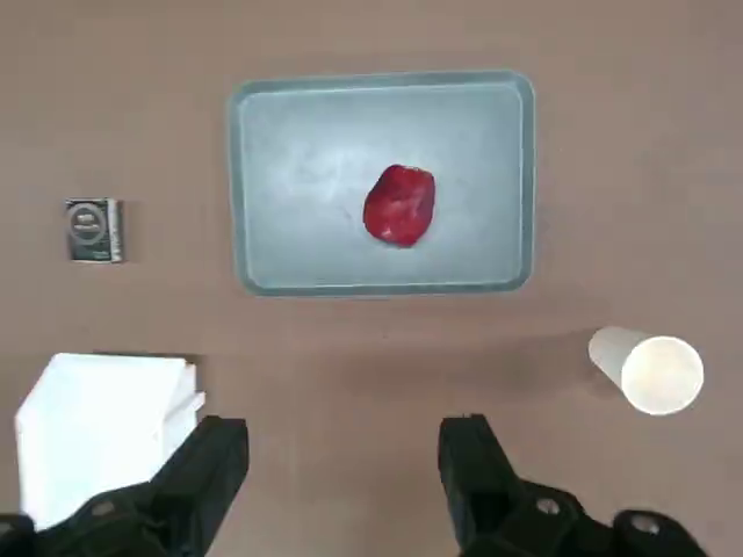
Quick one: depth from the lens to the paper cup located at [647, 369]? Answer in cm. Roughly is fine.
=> 44
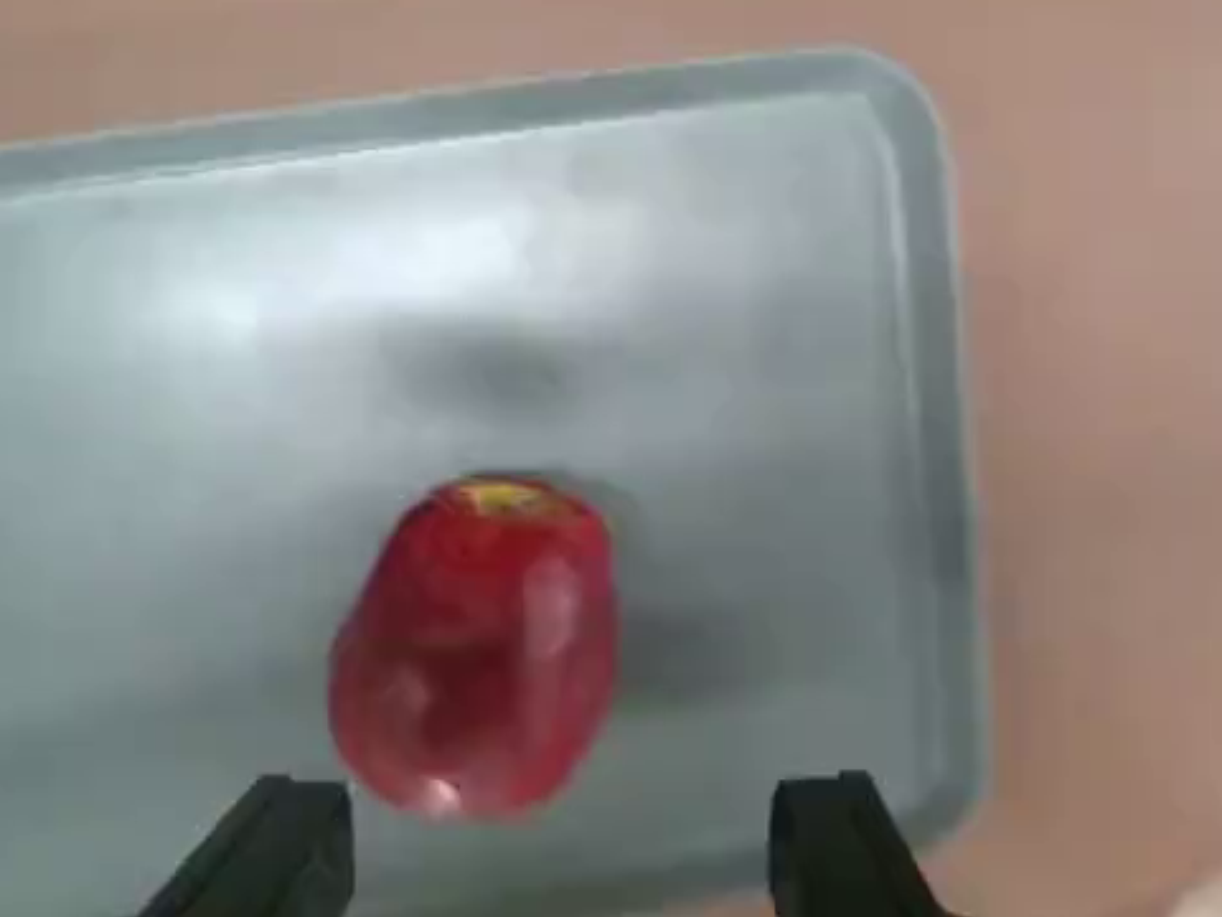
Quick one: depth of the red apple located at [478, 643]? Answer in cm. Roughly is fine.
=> 24
